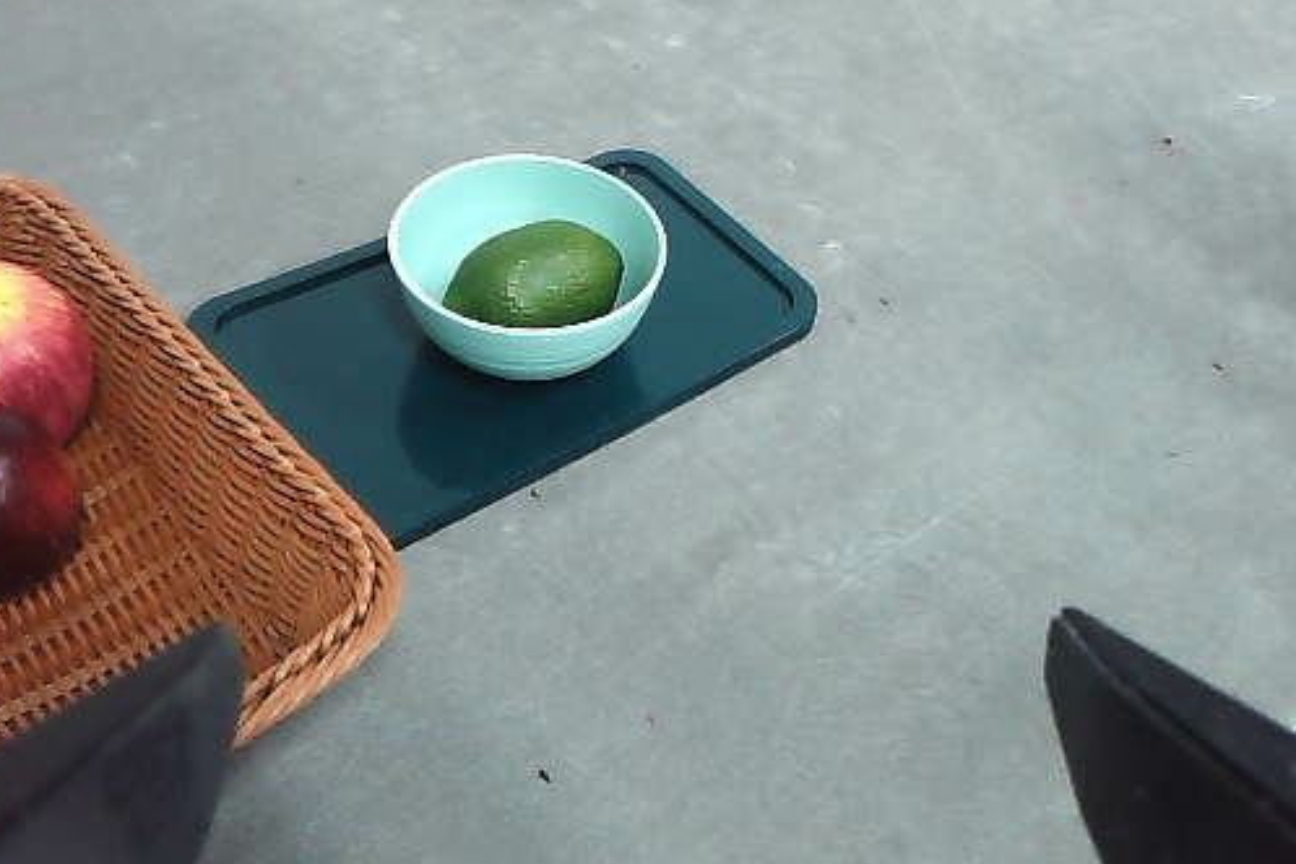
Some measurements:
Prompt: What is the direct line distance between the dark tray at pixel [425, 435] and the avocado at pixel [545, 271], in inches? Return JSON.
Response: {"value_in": 3.4}

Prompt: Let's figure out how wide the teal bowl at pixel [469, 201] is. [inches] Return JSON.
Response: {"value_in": 4.6}

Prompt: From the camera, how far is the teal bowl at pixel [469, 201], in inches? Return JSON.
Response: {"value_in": 21.4}

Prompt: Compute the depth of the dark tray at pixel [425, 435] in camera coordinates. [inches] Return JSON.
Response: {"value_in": 19.6}

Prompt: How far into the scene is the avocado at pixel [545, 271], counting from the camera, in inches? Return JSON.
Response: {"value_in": 19.9}

